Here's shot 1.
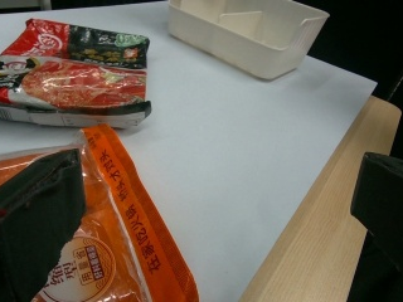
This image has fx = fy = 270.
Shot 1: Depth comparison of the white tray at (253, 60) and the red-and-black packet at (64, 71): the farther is the white tray.
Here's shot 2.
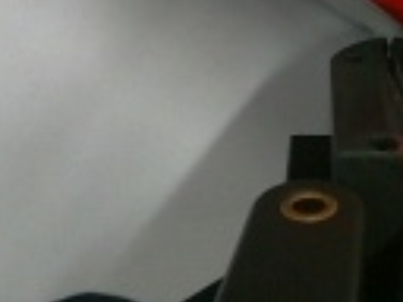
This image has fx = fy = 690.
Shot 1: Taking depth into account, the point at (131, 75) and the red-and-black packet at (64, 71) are 6 centimeters apart.
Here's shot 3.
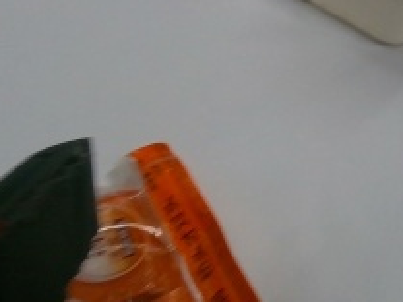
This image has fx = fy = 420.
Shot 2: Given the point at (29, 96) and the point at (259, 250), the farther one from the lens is the point at (29, 96).
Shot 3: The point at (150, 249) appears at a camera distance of 19 centimeters.
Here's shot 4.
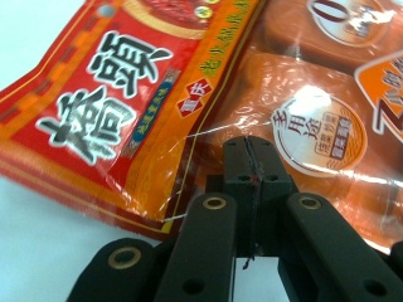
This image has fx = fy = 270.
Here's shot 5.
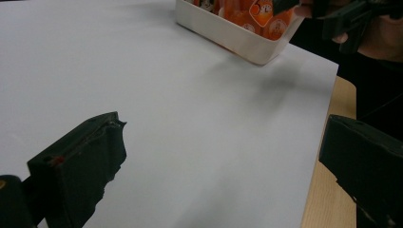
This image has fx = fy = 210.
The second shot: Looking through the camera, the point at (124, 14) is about 12 centimeters away.
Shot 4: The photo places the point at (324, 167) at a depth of 10 centimeters.
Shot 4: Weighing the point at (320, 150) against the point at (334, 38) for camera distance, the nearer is the point at (320, 150).
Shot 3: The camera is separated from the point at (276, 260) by 21 centimeters.
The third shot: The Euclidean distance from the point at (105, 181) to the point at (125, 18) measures 17 centimeters.
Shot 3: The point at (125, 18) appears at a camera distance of 35 centimeters.
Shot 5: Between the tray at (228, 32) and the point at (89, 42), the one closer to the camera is the point at (89, 42).
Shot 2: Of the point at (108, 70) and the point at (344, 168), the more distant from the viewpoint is the point at (108, 70).
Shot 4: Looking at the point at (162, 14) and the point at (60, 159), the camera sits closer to the point at (60, 159).
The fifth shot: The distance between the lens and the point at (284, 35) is 34 centimeters.
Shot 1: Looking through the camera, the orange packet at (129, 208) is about 17 centimeters away.
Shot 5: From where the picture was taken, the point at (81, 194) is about 6 centimeters away.
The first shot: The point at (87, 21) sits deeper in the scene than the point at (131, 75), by 17 centimeters.
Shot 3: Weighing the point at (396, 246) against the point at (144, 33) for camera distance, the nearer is the point at (396, 246).
